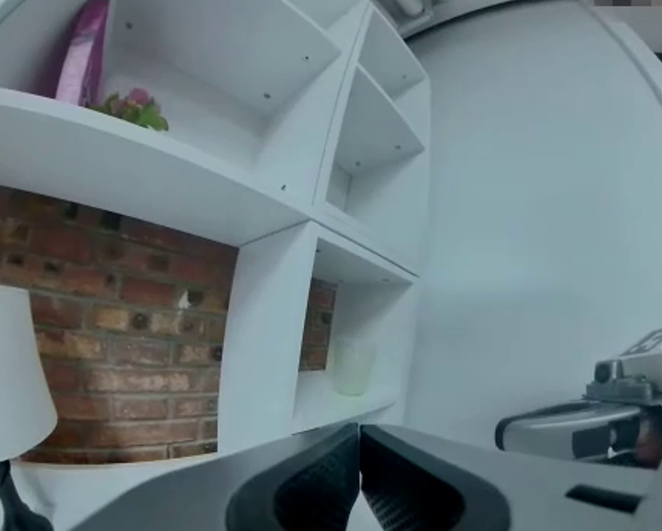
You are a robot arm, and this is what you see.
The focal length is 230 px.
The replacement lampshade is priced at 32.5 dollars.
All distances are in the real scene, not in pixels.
Estimate the distance that separates the point at 459,417 and the point at 275,167.
Between the point at 459,417 and the point at 275,167, the distance is 25.4 inches.
What's the distance between the cup located at 351,368 and the point at 517,402?
The cup located at 351,368 and the point at 517,402 sit about 15.1 inches from each other.
distance from camera to the point at 275,167?
The point at 275,167 appears at a camera distance of 14.9 inches.
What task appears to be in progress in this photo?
Unclear; a gripper is facing shelves
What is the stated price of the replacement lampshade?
32.5 dollars
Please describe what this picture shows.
The picture shows a gripper with black fingertips in front of white shelving units, with a brick surface behind them, a white lampshade at the left, a small plant with pink and green parts on an upper shelf, a pale translucent container on a lower shelf, and a grey mechanical device at the right.
Tell me the distance from the viewpoint to the cup located at 351,368.
Relative to the camera, the cup located at 351,368 sits at a depth of 14.5 inches.
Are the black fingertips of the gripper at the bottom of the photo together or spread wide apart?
The black fingertips are together, meeting near the bottom centre of the photo.
